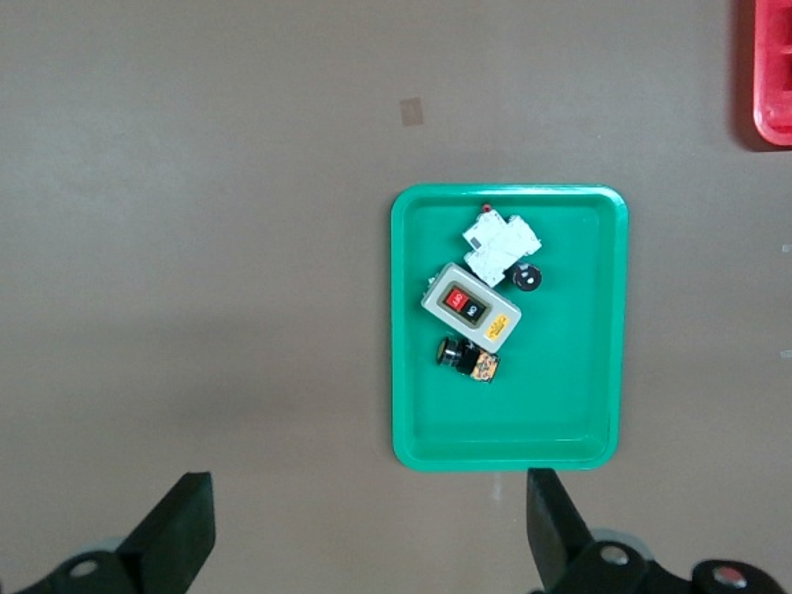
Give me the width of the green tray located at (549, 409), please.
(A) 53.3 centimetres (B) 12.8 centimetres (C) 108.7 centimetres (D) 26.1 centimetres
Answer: (D) 26.1 centimetres
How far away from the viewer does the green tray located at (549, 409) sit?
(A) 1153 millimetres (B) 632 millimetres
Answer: (B) 632 millimetres
